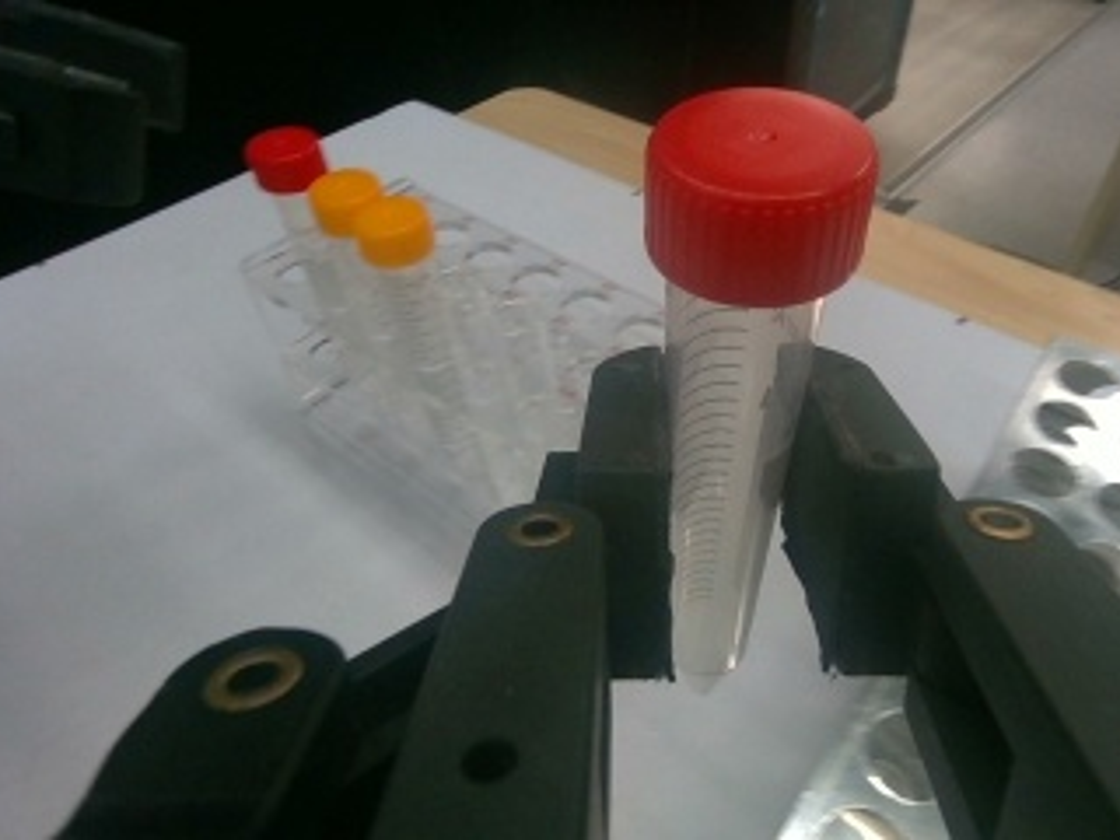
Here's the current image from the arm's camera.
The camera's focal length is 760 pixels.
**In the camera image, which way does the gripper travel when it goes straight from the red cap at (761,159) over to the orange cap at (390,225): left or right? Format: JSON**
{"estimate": "left"}

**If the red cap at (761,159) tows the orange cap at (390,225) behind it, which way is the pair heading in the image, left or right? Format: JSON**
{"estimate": "right"}

